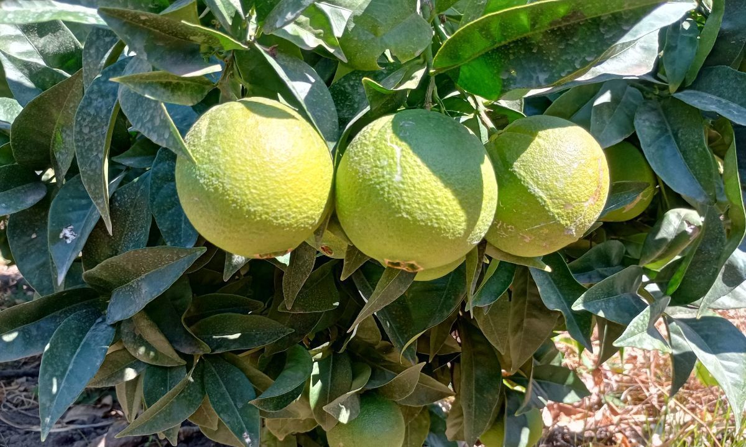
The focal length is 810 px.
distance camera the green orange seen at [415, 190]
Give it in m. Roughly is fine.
0.36 m.

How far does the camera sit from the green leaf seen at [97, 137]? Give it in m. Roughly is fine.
0.42 m.

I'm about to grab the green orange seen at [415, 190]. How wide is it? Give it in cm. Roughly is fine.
7 cm.

